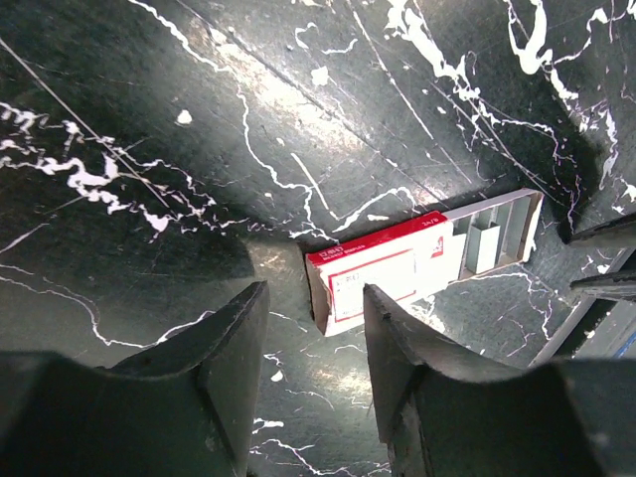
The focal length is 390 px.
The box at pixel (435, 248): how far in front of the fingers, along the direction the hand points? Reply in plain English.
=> The fingertips would draw level with the box at pixel (435, 248) after a forward move of 3.1 centimetres.
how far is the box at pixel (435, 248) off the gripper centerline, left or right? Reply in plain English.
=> The side-to-side move that centers the gripper on the box at pixel (435, 248) is 5.5 centimetres right.
